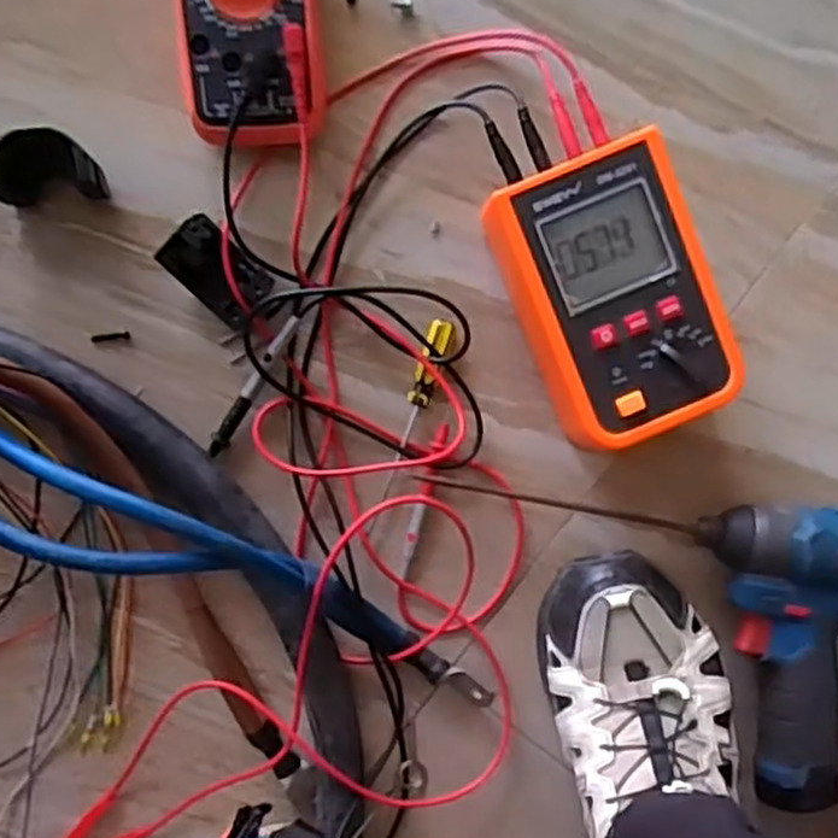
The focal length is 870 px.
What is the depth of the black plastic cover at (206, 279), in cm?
50.4
